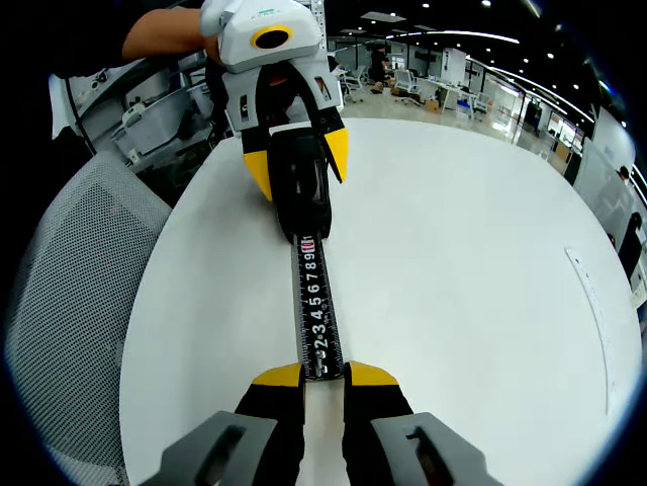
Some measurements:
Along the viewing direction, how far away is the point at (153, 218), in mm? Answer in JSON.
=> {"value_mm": 232}
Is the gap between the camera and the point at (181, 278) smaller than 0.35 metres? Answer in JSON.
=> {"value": true}
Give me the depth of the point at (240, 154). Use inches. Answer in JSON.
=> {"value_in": 13.1}
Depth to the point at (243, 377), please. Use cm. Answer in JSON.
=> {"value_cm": 12.2}
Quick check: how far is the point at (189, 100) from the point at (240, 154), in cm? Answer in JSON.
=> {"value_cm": 114.2}
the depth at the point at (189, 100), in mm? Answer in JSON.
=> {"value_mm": 835}
